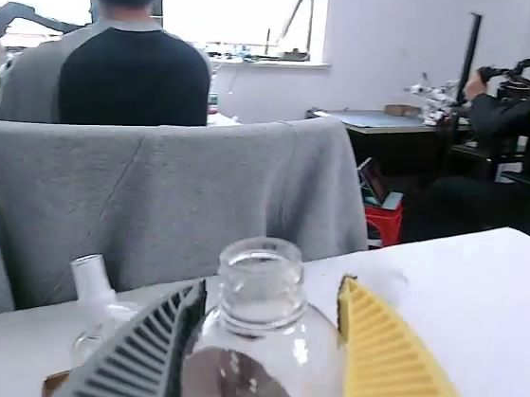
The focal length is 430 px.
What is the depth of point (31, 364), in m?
0.394
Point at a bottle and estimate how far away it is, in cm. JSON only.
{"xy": [263, 365], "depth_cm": 9.4}
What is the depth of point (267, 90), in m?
2.321
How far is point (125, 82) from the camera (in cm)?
79.4
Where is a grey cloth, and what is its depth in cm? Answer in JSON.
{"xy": [44, 195], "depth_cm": 46.2}
